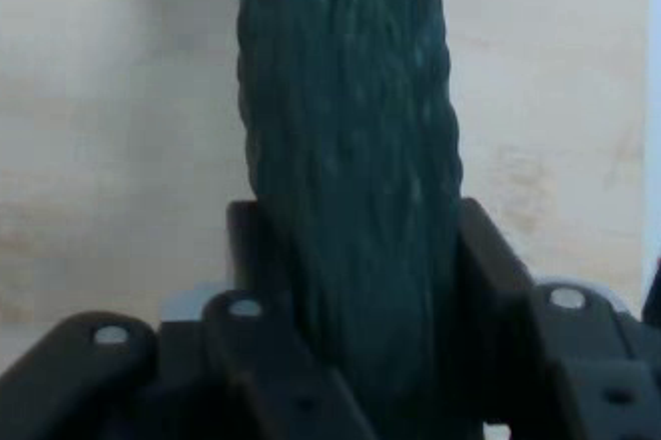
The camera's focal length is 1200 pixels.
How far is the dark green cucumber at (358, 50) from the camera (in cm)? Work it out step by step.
True size ≈ 3.0 cm
Edges: (239, 60), (446, 43)
Size in the image = √((446 − 239)² + (60 − 43)²) = 208 px
Distance from the camera = focal length × true size ÷ size in the image = 1200 × 3.0 ÷ 208 = 17.3 cm
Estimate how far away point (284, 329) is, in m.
0.140
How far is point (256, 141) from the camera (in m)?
0.179
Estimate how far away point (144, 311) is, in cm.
24.6
